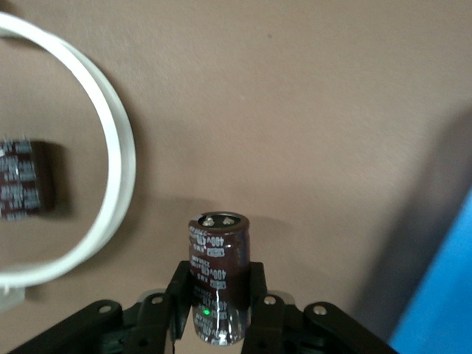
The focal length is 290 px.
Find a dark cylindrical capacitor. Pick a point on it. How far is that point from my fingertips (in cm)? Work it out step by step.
Where the fingertips would meet: pixel (220, 288), depth ≈ 16.4 cm
Dark cylindrical capacitor: pixel (220, 265), depth ≈ 13.1 cm
Ahead = object depth - fingertip depth = 13.1 - 16.4 = -3.3 cm
Right of the fingertips ≈ 0.2 cm
Down from the fingertips ≈ -2.3 cm
Total distance = √(ahead² + right² + down²) = √((-3.3)² + 0.2² + (-2.3)²) = 4.0 cm
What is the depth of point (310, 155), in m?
0.18
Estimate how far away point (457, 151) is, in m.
0.18
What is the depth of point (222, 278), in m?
0.13
